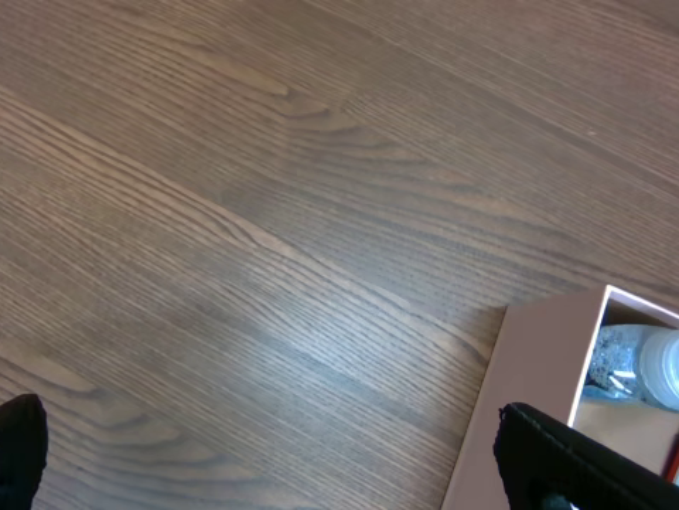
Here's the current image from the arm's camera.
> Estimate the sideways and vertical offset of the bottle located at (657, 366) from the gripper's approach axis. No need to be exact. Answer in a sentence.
The alignment correction needed for the bottle located at (657, 366) in the end effector's frame is 8 in right and 3 in down.
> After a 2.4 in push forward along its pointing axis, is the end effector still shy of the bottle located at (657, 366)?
yep
